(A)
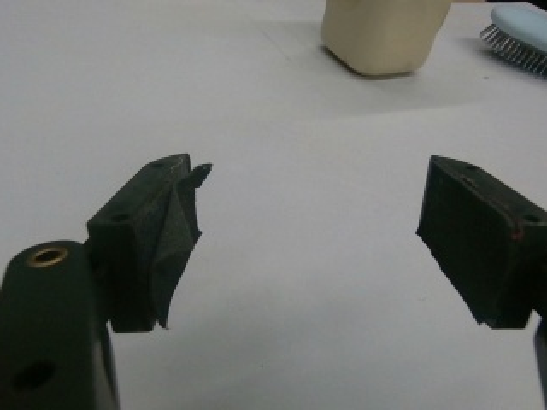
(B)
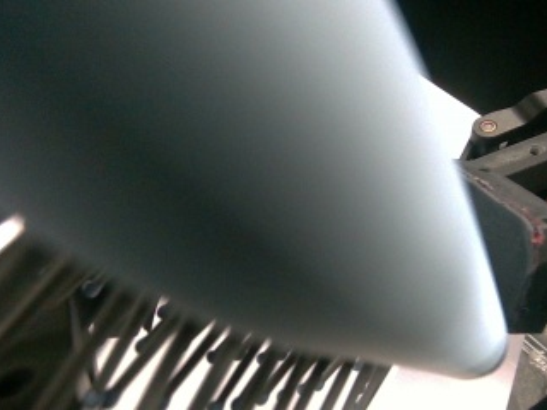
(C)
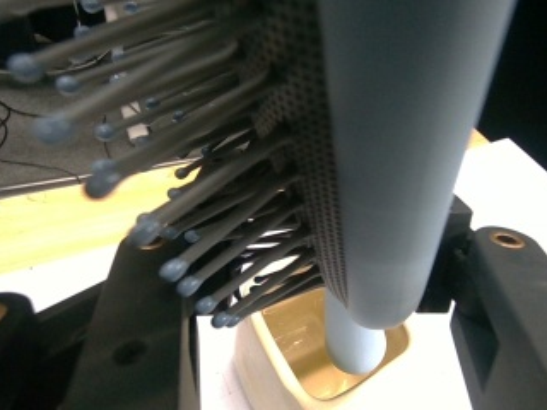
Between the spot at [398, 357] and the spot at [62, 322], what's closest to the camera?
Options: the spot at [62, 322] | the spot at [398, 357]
the spot at [62, 322]
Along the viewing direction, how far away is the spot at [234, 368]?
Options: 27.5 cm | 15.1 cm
27.5 cm
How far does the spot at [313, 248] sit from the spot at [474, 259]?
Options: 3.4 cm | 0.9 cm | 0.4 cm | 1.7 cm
3.4 cm
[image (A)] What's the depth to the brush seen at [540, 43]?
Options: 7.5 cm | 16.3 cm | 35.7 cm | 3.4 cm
35.7 cm
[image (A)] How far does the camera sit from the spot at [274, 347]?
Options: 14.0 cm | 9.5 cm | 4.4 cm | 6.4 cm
14.0 cm
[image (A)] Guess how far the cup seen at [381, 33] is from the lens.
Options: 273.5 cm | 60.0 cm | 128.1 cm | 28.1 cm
28.1 cm
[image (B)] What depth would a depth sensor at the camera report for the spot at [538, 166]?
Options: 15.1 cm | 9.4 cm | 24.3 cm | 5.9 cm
9.4 cm
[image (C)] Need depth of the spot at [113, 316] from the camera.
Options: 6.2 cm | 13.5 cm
6.2 cm
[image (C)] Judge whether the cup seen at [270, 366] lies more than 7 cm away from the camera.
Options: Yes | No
Yes
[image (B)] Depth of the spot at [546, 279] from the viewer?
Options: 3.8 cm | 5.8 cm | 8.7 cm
8.7 cm
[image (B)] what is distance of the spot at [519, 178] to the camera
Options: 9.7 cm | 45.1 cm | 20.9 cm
9.7 cm
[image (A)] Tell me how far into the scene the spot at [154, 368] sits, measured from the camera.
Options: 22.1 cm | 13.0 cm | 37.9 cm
13.0 cm
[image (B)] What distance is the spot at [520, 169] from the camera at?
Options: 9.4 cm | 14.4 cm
9.4 cm
